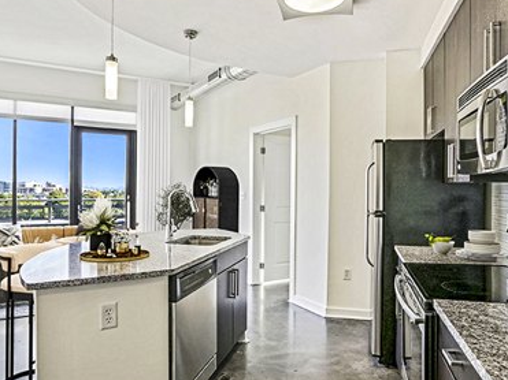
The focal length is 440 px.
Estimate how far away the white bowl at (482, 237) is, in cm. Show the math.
Edges: (468, 236), (496, 236)
Real size ≈ 17.3 cm
Size in pixels = 496 − 468 = 28 px
Depth = focal length × real size ÷ size in pixels = 440 × 17.3 ÷ 28 = 271.9 cm
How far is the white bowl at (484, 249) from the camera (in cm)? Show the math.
Edges: (463, 248), (500, 249)
Real size ≈ 21.8 cm
Size in pixels = √((500 − 463)² + (249 − 248)²) = 37 px
Depth = focal length × real size ÷ size in pixels = 440 × 21.8 ÷ 37 = 259.2 cm
